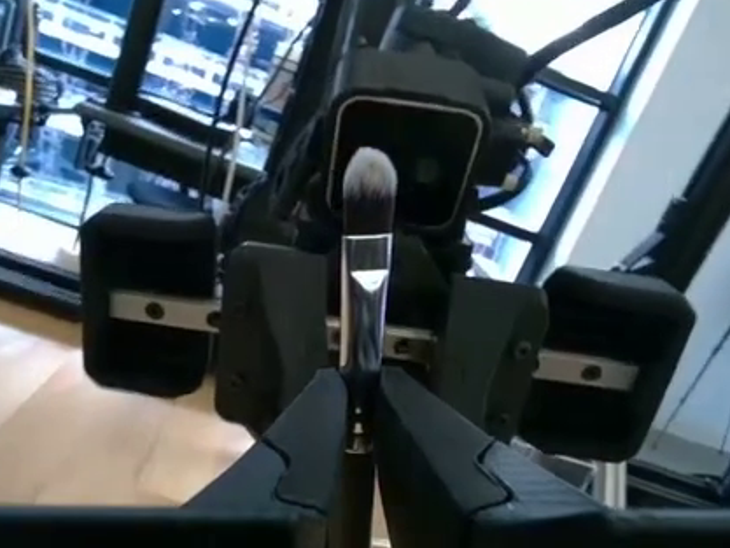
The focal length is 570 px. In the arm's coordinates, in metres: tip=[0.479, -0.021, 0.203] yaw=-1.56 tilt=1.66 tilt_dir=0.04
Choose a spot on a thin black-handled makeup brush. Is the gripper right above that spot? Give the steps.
Thin black-handled makeup brush: at (363, 274)
Going straight down, the gripper lands: below the image
Error right in the image ≈ -0.009 m
Error up in the image ≈ -0.006 m (measured in the arm's xy plane; from this camera angle, the point appears above the landing spot)
Image right, in the arm's axes = (cos(yaw), sin(yaw)) = (cos(-1.56), sin(-1.56)) = (0.011, -1.000)
Image up, in the arm's axes = (-sin(yaw), cos(yaw)) = (1.000, 0.011)
Move = error right × image right + error up × image up = -0.009 × (0.011, -1.000) + (-0.006) × (1.000, 0.011) = (-0.006, 0.009) m
Target = tip + move = (0.479, -0.021) + (-0.006, 0.009) = (0.473, -0.012) m
Length of the move = √((-0.006)² + 0.009²) = 0.011 m
Lined up (within 0.02 m)? 0.011 < 0.02, so yes
